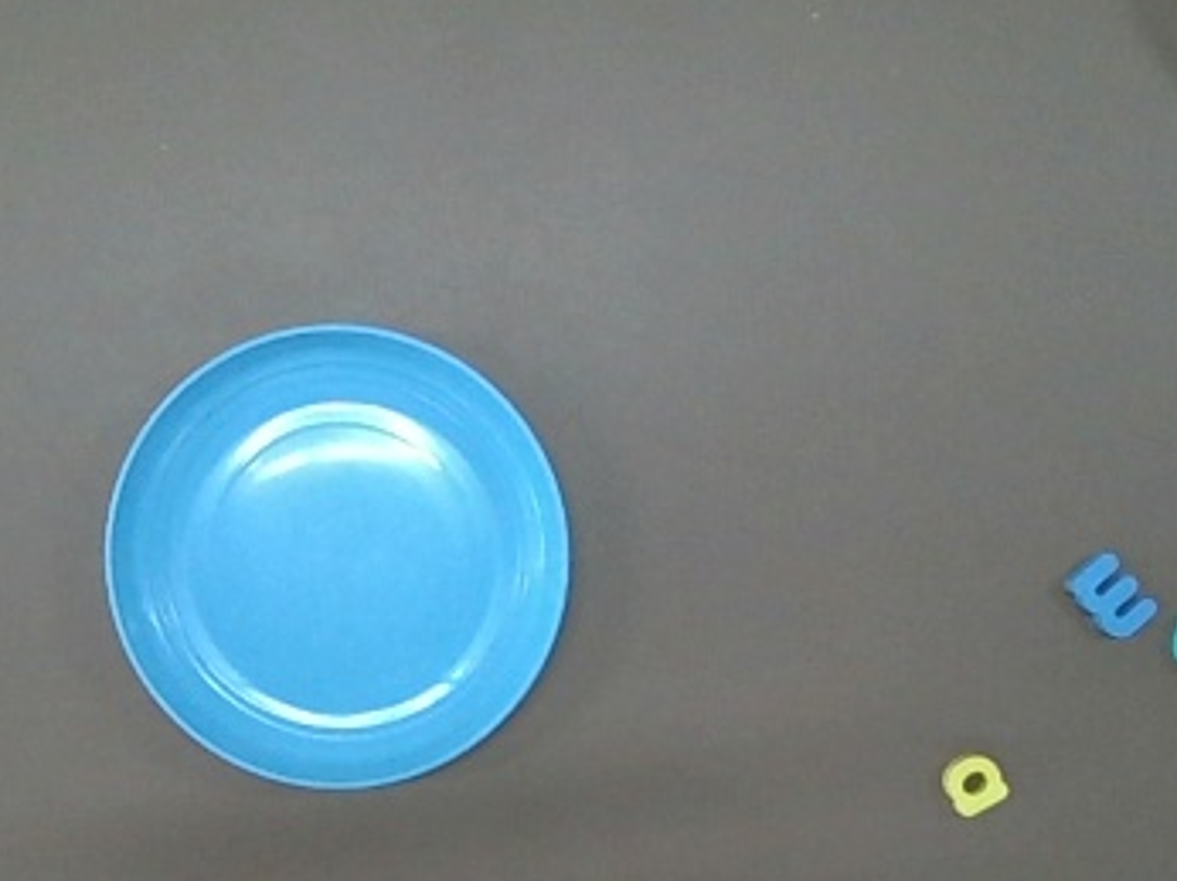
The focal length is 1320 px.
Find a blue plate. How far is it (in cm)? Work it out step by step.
Pixel: (335, 539)
Edge pixels: (174, 393), (501, 720)
Apparent span = √((501 - 174)² + (720 - 393)²) = 462 px
True span ≈ 19.8 cm
Distance from the camera = focal length · true span / apparent span = 1320 · 19.8 / 462 = 56.6 cm
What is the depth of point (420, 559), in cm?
58.1
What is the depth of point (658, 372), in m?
0.578
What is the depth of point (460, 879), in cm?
60.1
